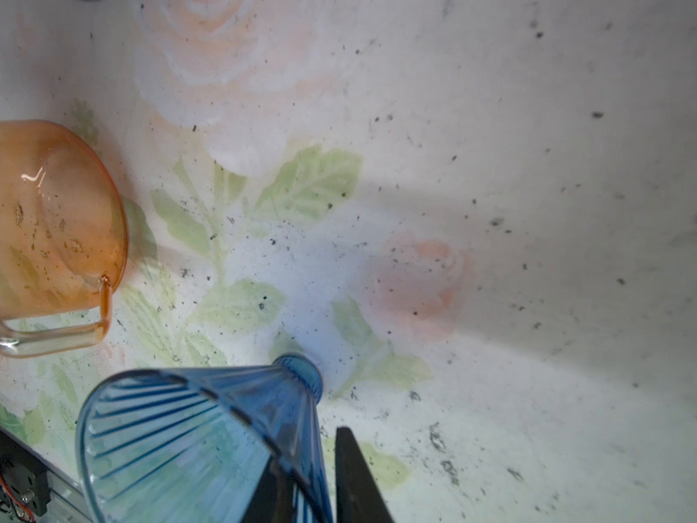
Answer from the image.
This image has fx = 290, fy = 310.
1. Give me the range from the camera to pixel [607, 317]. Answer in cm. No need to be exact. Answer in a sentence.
Pixel [607, 317] appears at a camera distance of 11 centimetres.
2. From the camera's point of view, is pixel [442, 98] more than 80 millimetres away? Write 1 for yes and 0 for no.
1
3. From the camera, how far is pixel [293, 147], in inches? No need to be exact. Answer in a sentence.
Pixel [293, 147] appears at a camera distance of 5 inches.
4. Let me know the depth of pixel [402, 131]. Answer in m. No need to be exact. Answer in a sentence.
In this image, the depth of pixel [402, 131] is roughly 0.12 metres.
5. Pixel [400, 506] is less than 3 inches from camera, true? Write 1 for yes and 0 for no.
0
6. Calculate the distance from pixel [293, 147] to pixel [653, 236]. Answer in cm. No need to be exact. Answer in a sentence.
Pixel [293, 147] and pixel [653, 236] are 13 centimetres apart.
